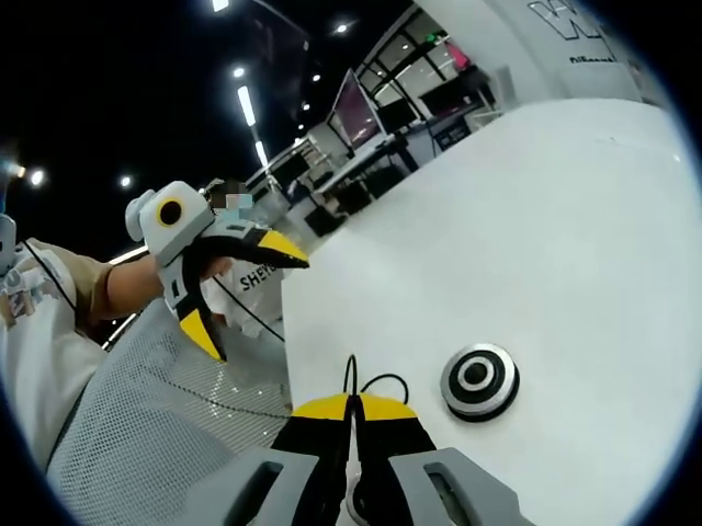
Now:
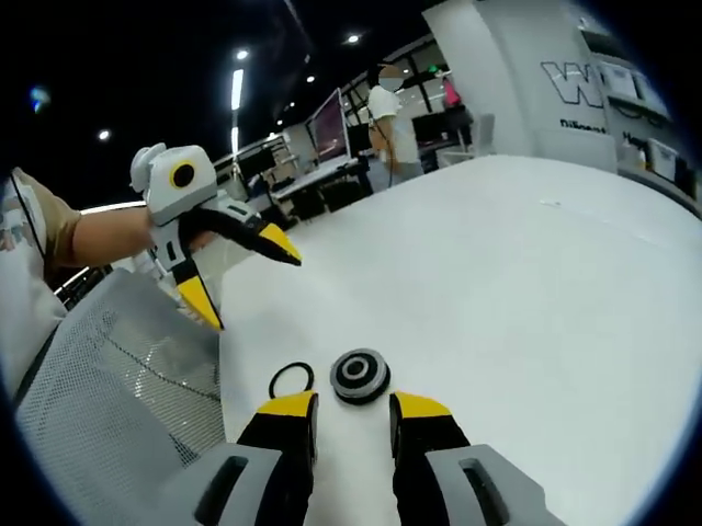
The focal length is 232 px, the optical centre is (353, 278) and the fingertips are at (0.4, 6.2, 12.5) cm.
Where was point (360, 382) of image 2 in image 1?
[484, 393]
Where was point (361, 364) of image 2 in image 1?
[483, 367]
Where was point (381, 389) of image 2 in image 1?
[509, 398]
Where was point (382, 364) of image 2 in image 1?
[510, 365]
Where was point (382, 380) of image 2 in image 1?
[512, 387]
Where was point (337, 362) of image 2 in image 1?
[448, 367]
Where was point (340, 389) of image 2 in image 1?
[455, 403]
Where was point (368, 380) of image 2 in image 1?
[494, 390]
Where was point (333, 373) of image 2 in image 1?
[445, 381]
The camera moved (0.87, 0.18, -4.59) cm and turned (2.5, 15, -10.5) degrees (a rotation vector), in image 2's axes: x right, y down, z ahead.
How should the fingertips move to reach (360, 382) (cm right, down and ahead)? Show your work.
Match in image 1: (484, 393)
Lens distortion: too large to triangulate
Depth by eye ≈ 14.7 cm
Right of the camera ≈ 0.4 cm
Down from the camera ≈ 7.1 cm
Offset = (right, down, depth) - fingertips = (0.4, 7.1, 14.7) - (0.4, 6.2, 12.5) = (0.0, 0.9, 2.2) cm
Between the fingers? no
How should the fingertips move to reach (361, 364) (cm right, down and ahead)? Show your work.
Match in image 1: (483, 367)
Lens distortion: too large to triangulate
Depth by eye ≈ 16.0 cm
Right of the camera ≈ 0.5 cm
Down from the camera ≈ 6.2 cm
Offset = (right, down, depth) - fingertips = (0.5, 6.2, 16.0) - (0.4, 6.2, 12.5) = (0.1, 0.0, 3.5) cm
Between the fingers? no
